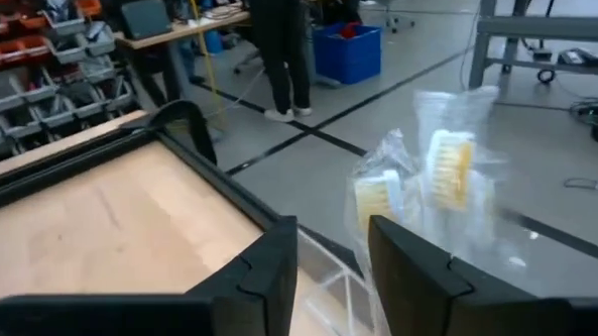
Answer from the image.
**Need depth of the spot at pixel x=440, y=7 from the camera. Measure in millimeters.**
4456 mm

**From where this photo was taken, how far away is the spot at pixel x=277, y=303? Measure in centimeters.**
6.9 cm

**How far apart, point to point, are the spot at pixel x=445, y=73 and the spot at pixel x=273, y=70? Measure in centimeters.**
152.6 cm

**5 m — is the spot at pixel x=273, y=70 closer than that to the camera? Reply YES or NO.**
YES

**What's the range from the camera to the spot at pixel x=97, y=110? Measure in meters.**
1.894 m

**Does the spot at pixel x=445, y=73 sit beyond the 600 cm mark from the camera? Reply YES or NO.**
NO

